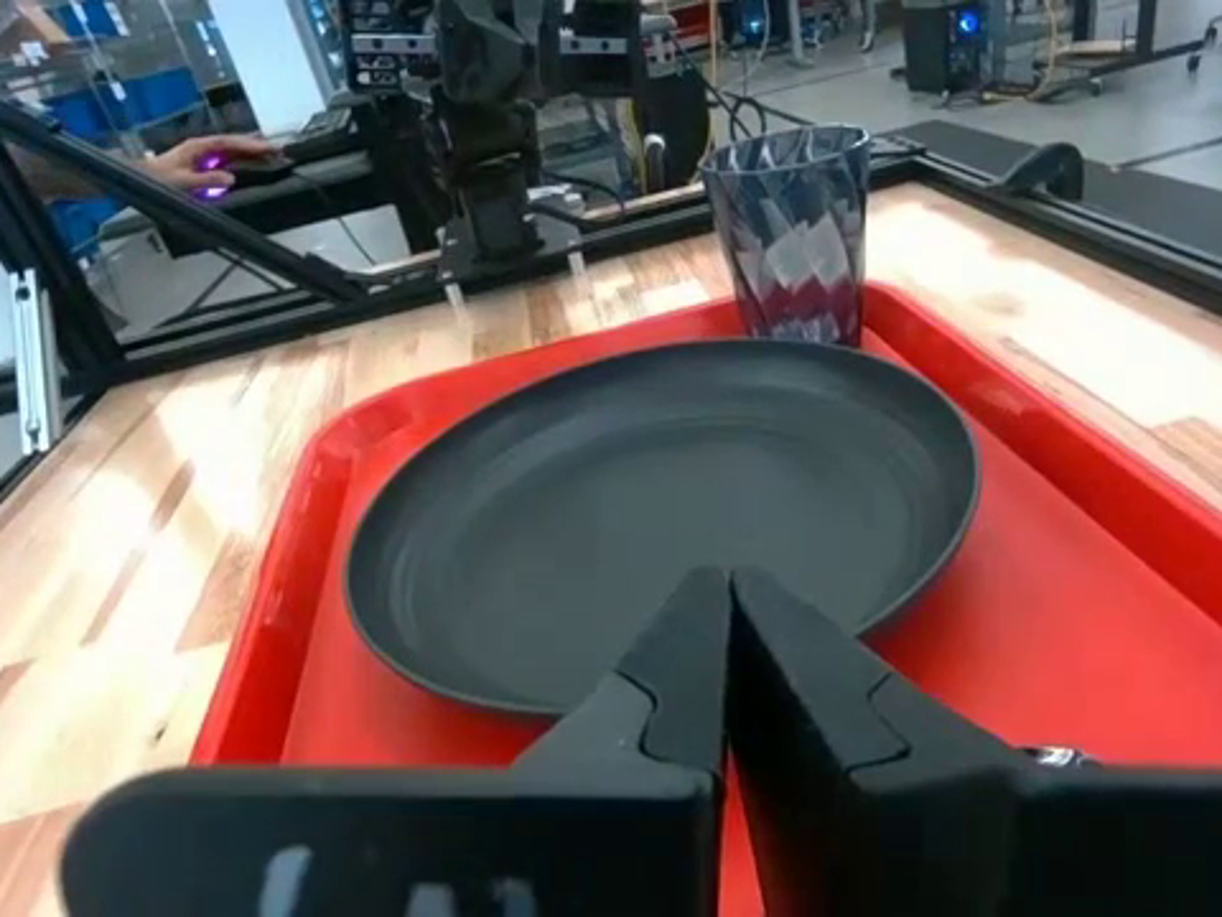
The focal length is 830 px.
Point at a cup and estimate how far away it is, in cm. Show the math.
Position in the image: (785, 179)
Edge pixels: (719, 230), (861, 236)
Apparent span = sqrt((861 - 719)^2 + (236 - 230)^2) = 142 px
Physical span ≈ 7.4 cm
Depth = focal length * physical span / apparent span = 830 * 7.4 / 142 = 43.3 cm
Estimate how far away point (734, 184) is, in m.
0.42
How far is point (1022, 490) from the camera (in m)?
0.33
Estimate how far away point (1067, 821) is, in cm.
3.4
